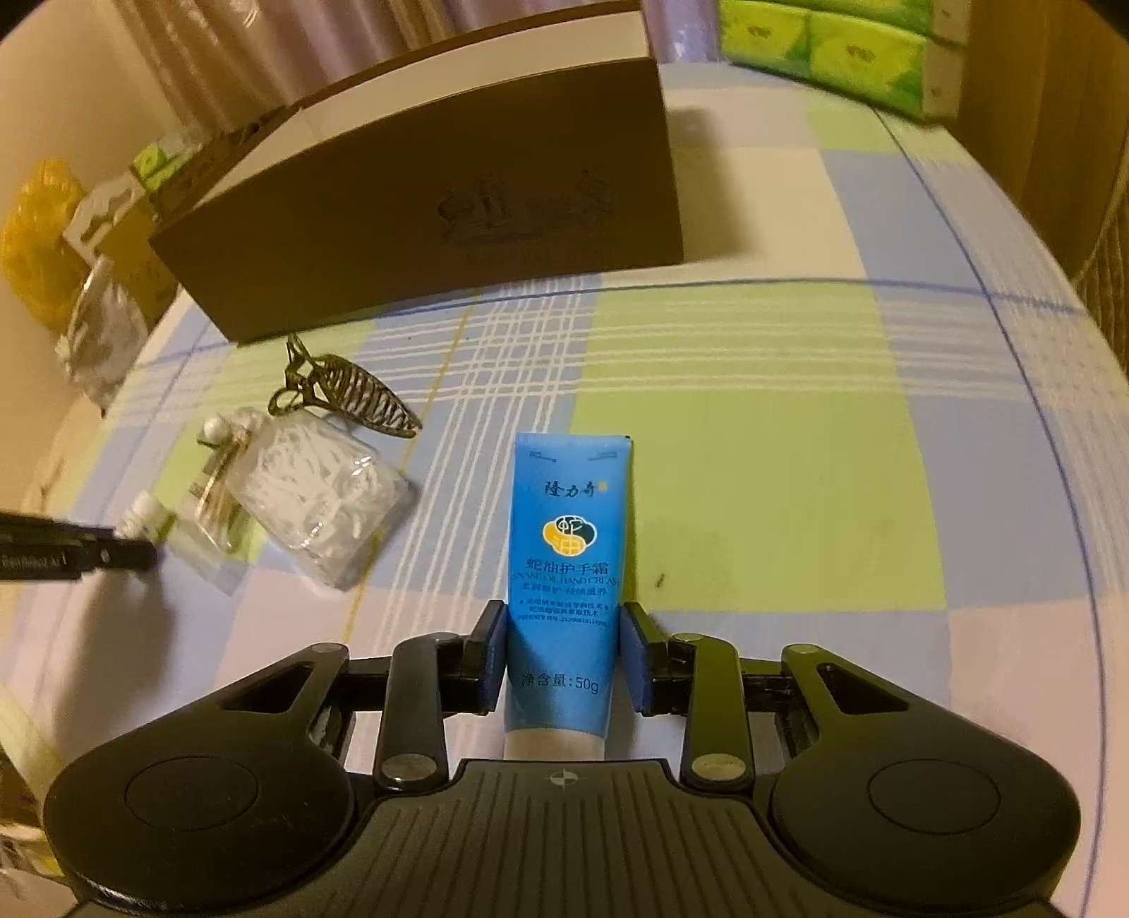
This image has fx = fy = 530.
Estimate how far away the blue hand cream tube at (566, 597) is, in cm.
13.9
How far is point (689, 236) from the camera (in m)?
0.276
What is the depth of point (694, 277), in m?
0.258
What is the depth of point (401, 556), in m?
0.210
